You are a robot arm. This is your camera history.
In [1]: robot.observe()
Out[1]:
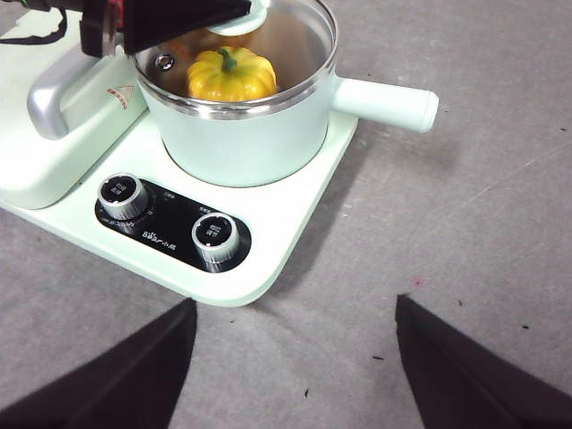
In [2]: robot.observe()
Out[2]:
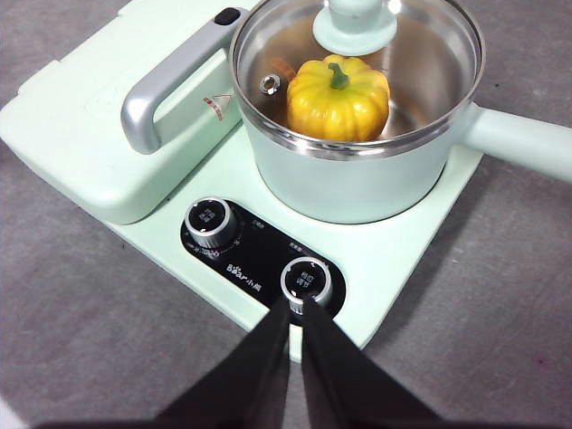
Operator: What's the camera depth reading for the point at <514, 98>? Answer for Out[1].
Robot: 18.9 inches
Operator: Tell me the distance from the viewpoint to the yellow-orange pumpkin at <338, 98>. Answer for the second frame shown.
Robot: 11.4 inches
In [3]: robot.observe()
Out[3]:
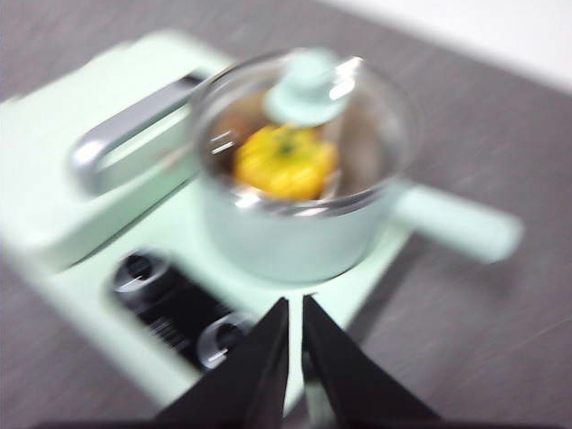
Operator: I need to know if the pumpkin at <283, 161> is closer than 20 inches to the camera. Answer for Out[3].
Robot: yes
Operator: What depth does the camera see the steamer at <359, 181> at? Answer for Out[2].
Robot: 9.8 inches
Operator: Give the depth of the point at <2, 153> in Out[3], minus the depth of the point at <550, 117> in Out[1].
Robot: -5.2 inches
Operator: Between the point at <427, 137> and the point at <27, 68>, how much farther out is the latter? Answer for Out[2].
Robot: 11.3 inches
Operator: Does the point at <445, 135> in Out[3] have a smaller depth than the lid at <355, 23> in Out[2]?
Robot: no
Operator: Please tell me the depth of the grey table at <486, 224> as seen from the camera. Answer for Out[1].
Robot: 15.3 inches
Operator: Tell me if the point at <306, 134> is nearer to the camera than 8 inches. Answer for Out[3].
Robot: no
